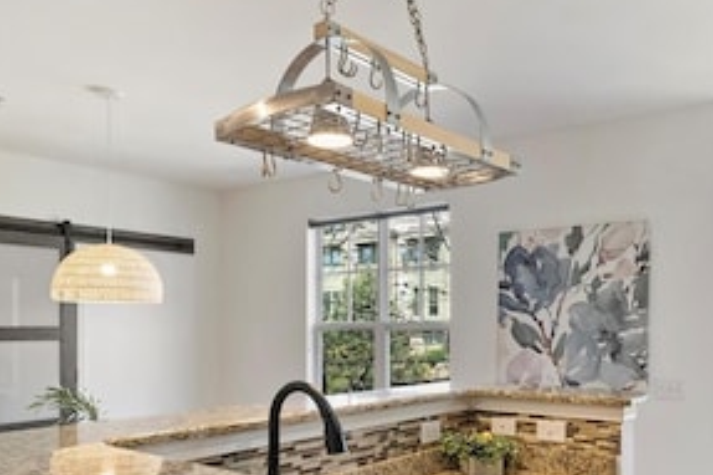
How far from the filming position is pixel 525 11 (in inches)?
105

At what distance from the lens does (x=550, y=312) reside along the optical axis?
402cm

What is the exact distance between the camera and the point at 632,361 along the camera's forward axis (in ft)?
11.9

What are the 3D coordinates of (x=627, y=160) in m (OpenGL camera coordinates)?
(1.57, 0.44, -3.85)

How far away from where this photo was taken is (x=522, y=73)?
327cm

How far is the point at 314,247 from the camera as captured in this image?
578 cm

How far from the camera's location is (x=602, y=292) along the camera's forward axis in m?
3.80

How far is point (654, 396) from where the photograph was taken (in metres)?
3.54

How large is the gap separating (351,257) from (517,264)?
171cm

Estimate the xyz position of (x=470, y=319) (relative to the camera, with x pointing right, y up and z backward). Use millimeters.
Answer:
(771, -548, -4429)

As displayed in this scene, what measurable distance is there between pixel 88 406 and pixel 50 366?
69cm

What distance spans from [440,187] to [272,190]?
3.97 m

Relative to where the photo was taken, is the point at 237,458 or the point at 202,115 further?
the point at 202,115

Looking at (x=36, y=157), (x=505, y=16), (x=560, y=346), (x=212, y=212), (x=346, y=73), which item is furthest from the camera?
(x=212, y=212)

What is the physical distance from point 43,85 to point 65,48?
0.59m

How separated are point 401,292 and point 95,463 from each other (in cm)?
397

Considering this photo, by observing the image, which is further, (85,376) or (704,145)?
(85,376)

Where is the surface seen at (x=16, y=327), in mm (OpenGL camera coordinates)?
(-2273, -657, -5107)

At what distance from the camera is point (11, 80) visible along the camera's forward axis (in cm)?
378

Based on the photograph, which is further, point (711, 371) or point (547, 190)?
point (547, 190)

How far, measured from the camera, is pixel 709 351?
133 inches

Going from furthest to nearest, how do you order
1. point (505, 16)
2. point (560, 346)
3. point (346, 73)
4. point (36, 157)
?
point (36, 157) → point (560, 346) → point (505, 16) → point (346, 73)

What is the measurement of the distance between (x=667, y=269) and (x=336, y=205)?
8.94 feet
